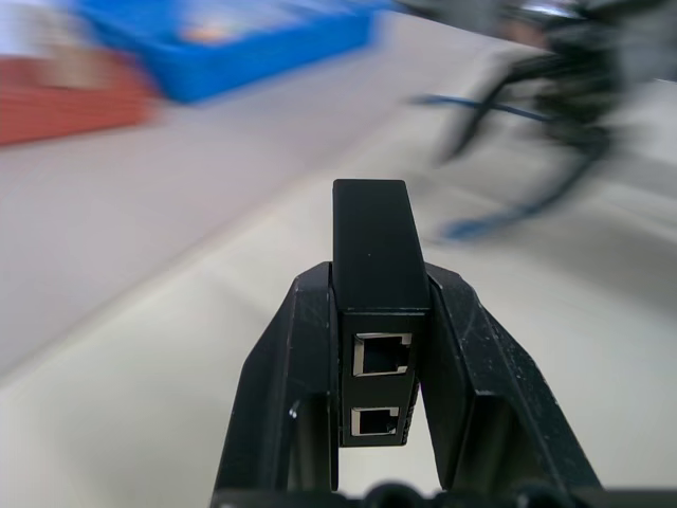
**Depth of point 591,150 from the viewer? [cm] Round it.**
24

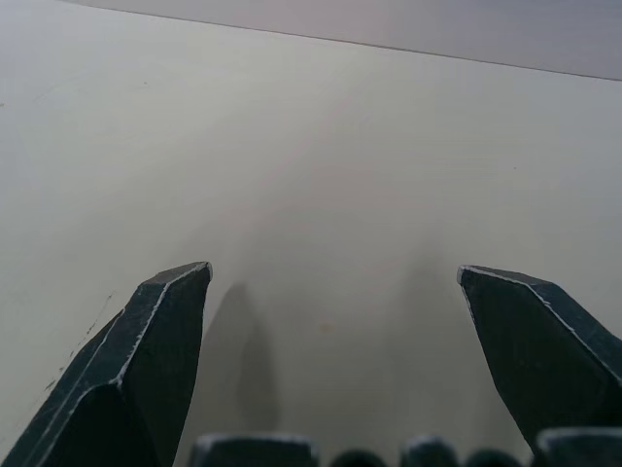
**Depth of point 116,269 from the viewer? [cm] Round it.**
12

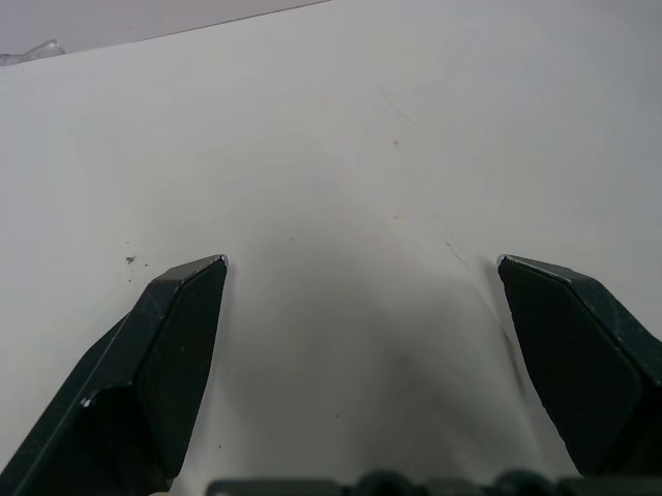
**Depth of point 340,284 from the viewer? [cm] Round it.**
11

